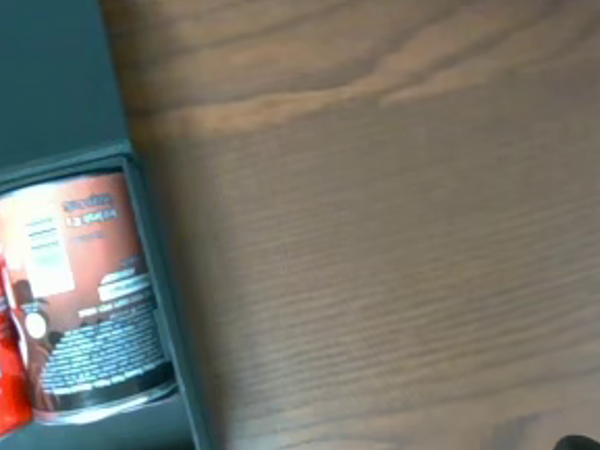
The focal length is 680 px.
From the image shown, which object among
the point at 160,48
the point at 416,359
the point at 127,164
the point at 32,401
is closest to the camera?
the point at 127,164

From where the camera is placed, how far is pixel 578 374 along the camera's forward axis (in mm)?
383

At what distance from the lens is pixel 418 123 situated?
14.42 inches

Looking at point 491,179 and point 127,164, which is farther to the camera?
point 491,179

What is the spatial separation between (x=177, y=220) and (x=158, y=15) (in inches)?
4.18

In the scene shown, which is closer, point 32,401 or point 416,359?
point 32,401

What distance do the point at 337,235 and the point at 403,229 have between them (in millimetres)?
35

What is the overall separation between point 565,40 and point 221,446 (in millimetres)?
282

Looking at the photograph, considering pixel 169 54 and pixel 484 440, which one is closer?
pixel 169 54

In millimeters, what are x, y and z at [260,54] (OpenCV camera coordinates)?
(-21, -88, 352)

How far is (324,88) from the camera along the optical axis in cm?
35.8

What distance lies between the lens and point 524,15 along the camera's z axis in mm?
375

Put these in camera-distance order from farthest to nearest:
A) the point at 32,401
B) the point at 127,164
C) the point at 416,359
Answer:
the point at 416,359 → the point at 32,401 → the point at 127,164

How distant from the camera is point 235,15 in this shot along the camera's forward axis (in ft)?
1.145

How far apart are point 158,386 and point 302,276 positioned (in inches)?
4.17

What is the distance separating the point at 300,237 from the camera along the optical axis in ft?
1.171

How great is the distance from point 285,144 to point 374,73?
0.195ft

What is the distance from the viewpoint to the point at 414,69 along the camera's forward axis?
0.365 m

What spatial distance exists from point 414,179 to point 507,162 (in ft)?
0.167

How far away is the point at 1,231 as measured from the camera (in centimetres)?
27.3

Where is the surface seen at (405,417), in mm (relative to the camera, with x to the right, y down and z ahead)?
(55, 103, 368)

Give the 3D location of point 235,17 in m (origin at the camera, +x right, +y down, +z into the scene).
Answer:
(-0.034, -0.107, 0.349)

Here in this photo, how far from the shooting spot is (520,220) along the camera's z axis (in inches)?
14.82
